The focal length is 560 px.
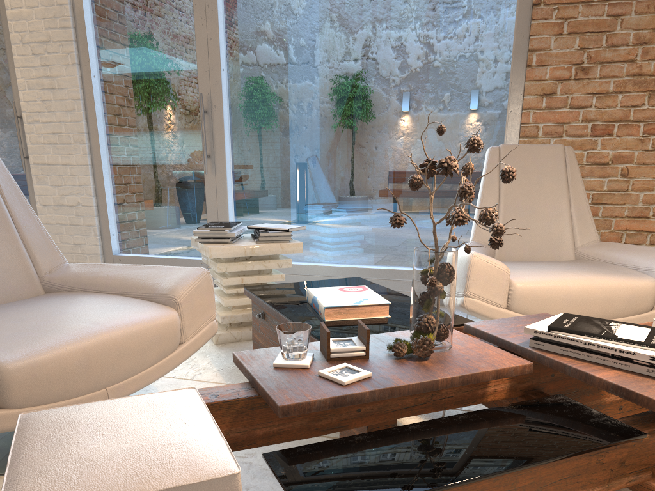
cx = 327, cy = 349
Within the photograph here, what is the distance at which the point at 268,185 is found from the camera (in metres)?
3.85

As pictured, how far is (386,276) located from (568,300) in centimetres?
157

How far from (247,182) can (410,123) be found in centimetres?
118

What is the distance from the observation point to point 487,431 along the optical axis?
1.23m

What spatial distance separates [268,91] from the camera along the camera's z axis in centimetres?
367

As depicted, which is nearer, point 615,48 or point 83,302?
point 83,302

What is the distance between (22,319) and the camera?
168cm

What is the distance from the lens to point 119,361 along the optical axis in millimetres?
1677

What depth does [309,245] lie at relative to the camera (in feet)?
12.8

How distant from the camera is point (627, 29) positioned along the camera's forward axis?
9.66 feet

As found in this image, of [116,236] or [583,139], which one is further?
[116,236]

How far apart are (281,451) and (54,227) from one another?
3971 millimetres

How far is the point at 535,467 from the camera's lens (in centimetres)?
112

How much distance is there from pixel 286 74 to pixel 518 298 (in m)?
2.28

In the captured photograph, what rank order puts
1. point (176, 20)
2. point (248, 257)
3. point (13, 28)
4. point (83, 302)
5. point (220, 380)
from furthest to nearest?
1. point (13, 28)
2. point (176, 20)
3. point (248, 257)
4. point (220, 380)
5. point (83, 302)

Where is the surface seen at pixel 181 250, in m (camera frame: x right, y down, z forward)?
(-1.10, -0.75, 4.20)

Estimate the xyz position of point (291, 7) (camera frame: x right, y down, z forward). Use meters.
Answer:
(-0.23, -2.13, 3.48)

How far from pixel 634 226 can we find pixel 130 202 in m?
3.42

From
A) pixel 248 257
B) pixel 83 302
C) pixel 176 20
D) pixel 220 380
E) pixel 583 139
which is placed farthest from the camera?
pixel 176 20

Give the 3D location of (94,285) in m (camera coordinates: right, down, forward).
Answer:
(-0.86, -0.24, 2.06)

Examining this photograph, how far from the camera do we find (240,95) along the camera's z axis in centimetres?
373

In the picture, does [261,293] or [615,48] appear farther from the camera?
[615,48]

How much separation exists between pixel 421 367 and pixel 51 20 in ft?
13.1
